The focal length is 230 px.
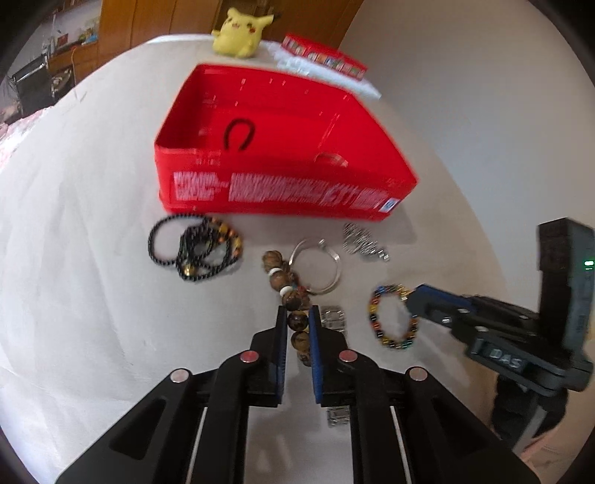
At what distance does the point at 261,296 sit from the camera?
169 mm

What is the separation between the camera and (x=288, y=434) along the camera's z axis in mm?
123

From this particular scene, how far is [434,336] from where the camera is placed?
20.5 cm

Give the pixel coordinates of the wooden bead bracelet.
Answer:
(288,287)

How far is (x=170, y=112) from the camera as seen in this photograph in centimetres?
14.4

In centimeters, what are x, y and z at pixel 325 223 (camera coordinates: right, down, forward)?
(2.8, -3.1, 22.8)

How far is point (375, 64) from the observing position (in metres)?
1.328

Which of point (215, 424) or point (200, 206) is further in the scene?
point (200, 206)

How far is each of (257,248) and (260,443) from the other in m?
0.152

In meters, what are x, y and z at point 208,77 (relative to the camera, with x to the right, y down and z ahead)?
(-0.129, -0.255, 0.238)

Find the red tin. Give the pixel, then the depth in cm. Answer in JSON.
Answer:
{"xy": [282, 194], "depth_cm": 18.7}

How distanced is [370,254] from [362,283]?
0.037 m

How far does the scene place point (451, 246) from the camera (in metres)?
0.300

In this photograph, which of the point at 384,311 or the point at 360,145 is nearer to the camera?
the point at 384,311

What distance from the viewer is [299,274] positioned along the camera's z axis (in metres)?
0.191

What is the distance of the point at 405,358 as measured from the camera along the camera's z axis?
7.13 inches

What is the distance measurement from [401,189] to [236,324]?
198 millimetres

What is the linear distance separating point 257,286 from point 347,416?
124 mm

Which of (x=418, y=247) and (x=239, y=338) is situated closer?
(x=239, y=338)
